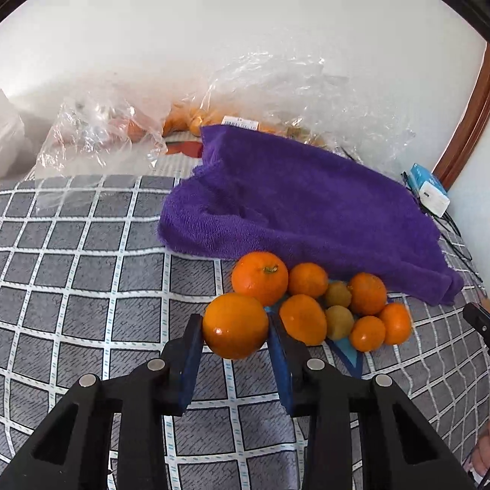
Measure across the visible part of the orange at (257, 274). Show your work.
Real span ≈ 4.0 cm
Opposite edges: (236, 263), (286, 289)
Span in pixels = √((286 - 236)² + (289 - 263)²) = 56 px
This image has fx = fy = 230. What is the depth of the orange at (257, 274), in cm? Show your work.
Depth = focal length × real span / span in pixels = 230 × 4.0 / 56 = 16.4 cm
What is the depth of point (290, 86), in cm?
31.5
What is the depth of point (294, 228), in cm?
23.3
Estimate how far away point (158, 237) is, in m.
0.184
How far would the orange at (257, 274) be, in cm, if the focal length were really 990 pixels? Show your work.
Depth = focal length × real span / span in pixels = 990 × 4.0 / 56 = 70.7 cm
